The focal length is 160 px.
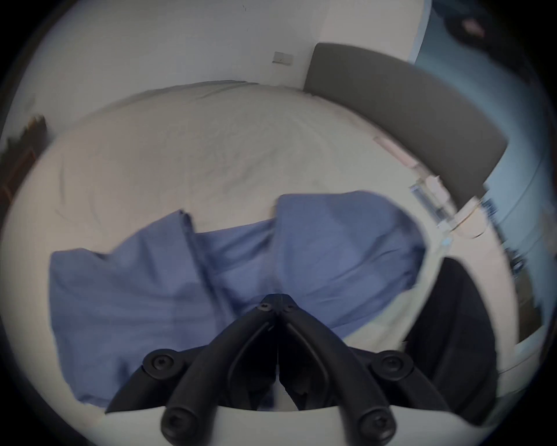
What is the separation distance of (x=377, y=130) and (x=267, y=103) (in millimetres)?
642

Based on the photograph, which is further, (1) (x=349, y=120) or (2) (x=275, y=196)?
(1) (x=349, y=120)

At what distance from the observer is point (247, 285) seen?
0.14 meters

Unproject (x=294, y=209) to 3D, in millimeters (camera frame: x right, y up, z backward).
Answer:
(20, 17, -198)

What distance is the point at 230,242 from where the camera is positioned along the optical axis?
0.527 ft

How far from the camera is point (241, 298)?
0.440 ft

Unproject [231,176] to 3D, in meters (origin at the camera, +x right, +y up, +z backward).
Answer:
(-0.069, 0.069, -0.229)

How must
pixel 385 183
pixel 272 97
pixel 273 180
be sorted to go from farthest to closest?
pixel 272 97, pixel 385 183, pixel 273 180

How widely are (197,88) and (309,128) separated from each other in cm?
73.5

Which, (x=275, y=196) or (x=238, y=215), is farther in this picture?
(x=275, y=196)

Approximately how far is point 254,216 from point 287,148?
19.5 cm

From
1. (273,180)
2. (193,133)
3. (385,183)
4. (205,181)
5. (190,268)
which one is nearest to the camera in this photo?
(190,268)

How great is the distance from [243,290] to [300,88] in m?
1.66

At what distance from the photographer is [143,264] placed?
0.406 ft

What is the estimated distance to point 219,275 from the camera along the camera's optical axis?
143 mm

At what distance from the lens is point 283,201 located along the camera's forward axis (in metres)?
0.20

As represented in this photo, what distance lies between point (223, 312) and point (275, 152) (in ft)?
0.92

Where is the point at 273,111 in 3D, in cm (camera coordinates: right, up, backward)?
(-1.9, 37.8, -47.2)

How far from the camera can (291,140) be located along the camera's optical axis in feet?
1.14

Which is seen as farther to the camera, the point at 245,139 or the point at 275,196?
the point at 245,139

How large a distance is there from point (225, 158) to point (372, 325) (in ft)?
1.05

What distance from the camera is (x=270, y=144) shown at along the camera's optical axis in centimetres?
31.3

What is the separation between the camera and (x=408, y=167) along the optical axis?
51.6 centimetres
